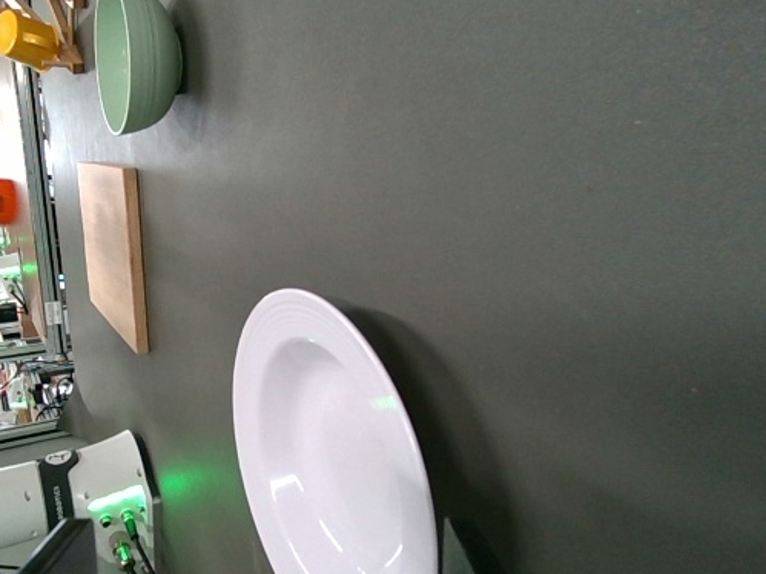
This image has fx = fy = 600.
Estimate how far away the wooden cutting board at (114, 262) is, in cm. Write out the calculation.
Real span ≈ 23.7 cm
Edge pixels: (106, 164), (120, 335)
Span in pixels = √((120 − 106)² + (335 − 164)²) = 172 px
Distance from the camera = focal length × real span ÷ span in pixels = 600 × 23.7 ÷ 172 = 82.7 cm
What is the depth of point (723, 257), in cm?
17.0
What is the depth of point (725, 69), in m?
0.164
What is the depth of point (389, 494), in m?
0.320
